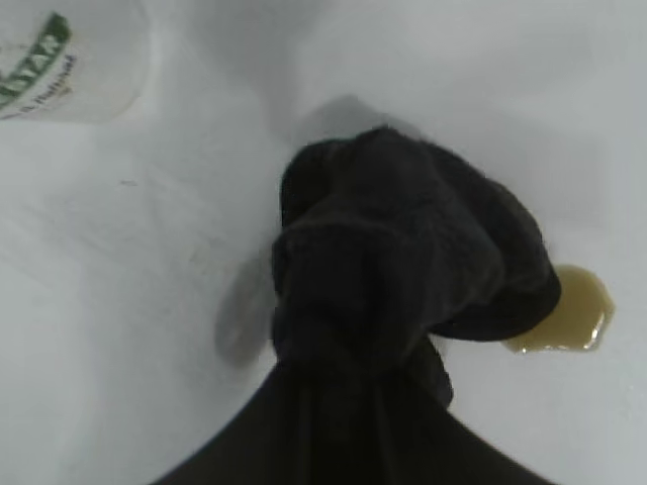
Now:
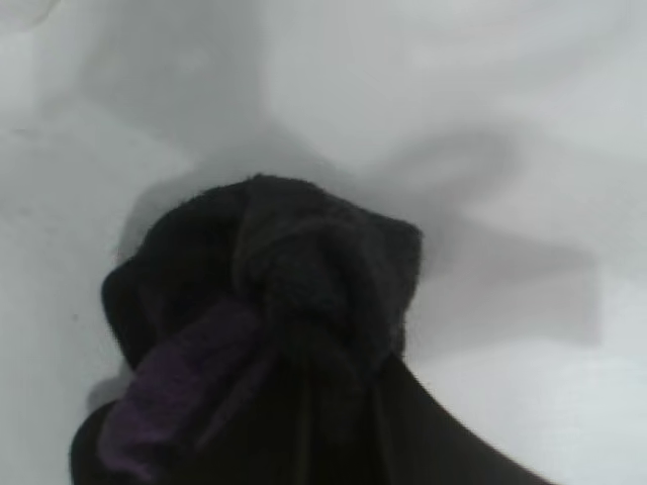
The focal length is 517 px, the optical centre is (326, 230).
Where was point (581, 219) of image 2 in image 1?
[544, 192]
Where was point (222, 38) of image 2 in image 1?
[249, 93]
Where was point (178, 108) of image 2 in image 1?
[222, 149]
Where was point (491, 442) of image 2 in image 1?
[496, 387]
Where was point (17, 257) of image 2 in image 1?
[117, 275]
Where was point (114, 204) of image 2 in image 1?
[182, 227]
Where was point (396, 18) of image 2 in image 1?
[375, 58]
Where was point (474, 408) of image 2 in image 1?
[478, 359]
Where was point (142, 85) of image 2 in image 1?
[195, 136]
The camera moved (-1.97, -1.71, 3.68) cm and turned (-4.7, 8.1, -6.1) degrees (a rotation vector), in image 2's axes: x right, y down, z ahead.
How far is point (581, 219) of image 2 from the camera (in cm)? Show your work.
In image 1: (544, 192)
Lens distortion: small
With the camera's turn undone = (544, 192) rotated by (4.7, -8.1, 6.1) degrees = (468, 171)
Disparity in x = 468 - 581 = -113 px
Pixels from centre = 468 - 326 = 142 px
Depth = (focal length * move right - pixels from centre * move ahead) / disparity = (517 * (-1.97) - 142 * 3.68) / (-113) = (-1018.49 - 522.56) / (-113) = -1541.05 / (-113) = 13.6 cm
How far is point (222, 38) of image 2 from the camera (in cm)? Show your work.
In image 1: (249, 93)
Lens distortion: small
With the camera's turn undone = (249, 93) rotated by (4.7, -8.1, 6.1) degrees = (188, 30)
Disparity in x = 188 - 222 = -34 px
Pixels from centre = 188 - 326 = -138 px
Depth = (focal length * move right - pixels from centre * move ahead) / disparity = (517 * (-1.97) - (-138) * 3.68) / (-34) = (-1018.49 - (-507.84)) / (-34) = -510.65 / (-34) = 15.0 cm
